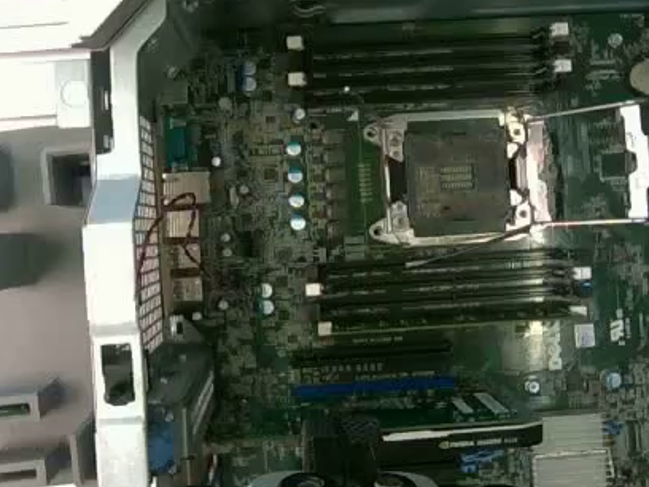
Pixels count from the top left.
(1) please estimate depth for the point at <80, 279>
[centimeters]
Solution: 36.2 centimeters
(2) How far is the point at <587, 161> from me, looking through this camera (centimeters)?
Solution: 36.7 centimeters
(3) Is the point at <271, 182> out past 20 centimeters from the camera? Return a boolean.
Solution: true
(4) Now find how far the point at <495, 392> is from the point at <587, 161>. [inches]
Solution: 5.6 inches
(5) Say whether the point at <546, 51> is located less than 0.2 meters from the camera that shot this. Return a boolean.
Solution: false
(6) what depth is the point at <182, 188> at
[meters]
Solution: 0.324 meters
